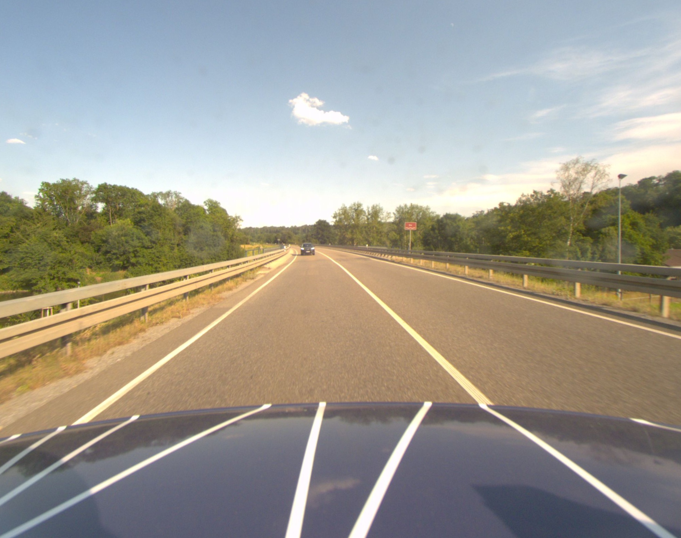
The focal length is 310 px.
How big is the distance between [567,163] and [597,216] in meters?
9.22

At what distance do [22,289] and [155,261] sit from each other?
25.2 meters

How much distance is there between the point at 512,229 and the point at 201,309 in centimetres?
3885

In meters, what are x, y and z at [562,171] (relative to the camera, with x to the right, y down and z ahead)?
(33.00, -14.70, 47.90)

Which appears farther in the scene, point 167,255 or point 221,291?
point 167,255

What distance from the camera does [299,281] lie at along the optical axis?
13580 mm

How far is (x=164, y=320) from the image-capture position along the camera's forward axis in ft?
22.5

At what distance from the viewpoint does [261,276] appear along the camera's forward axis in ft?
50.9

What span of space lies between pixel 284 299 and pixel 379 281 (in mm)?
4591

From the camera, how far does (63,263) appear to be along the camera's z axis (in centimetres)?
6446

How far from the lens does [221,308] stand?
8294 mm

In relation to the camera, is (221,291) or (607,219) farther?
(607,219)

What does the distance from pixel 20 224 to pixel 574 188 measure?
370ft

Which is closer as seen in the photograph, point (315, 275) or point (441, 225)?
point (315, 275)

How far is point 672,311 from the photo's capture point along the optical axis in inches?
1450

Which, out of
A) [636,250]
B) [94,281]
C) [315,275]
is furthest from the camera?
[94,281]

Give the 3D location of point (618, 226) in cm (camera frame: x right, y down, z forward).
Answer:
(3818, -594, 4514)

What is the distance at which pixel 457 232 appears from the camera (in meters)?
59.0

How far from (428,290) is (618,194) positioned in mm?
55444

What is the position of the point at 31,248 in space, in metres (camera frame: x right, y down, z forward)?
(-64.33, -4.22, 60.73)

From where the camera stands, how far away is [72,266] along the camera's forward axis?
65472 mm

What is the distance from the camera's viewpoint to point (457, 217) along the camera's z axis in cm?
6167

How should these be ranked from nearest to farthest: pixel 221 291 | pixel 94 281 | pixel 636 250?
pixel 221 291 < pixel 636 250 < pixel 94 281
